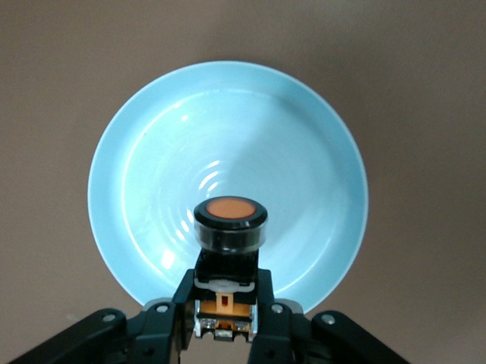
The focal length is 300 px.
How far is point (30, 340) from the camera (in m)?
0.24
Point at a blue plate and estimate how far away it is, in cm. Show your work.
Location: (213, 129)
Endpoints: (89, 178), (367, 190)
Apparent size = √((367 − 89)² + (190 − 178)²) = 278 px
True size ≈ 18.3 cm
Distance from the camera = focal length × true size / apparent size = 300 × 18.3 / 278 = 19.7 cm
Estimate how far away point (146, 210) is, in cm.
20.9
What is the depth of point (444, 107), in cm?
20.1
